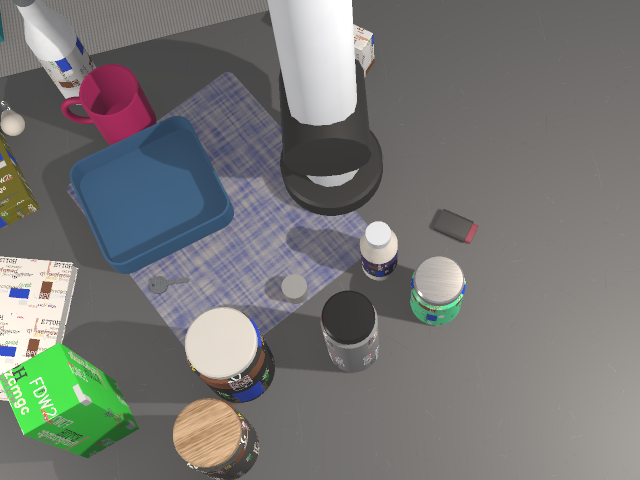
Am I right that the jar at pixel (215, 439) is closer to the camera than the mug at pixel (111, 98), or not?
A) Yes
B) No
Answer:
A) Yes
Which is nearest the camera out of the box at pixel (67, 402) and point (176, 365)?
A) point (176, 365)
B) the box at pixel (67, 402)
Answer:
B) the box at pixel (67, 402)
Work out how far point (255, 88) is from the camera's viewpoint.
A) 418.6cm
B) 69.4cm
C) 126.4cm
D) 230.0cm
Answer:
C) 126.4cm
For this image, is point (64, 59) less than 80cm away from the camera?
A) No
B) Yes
Answer:
A) No
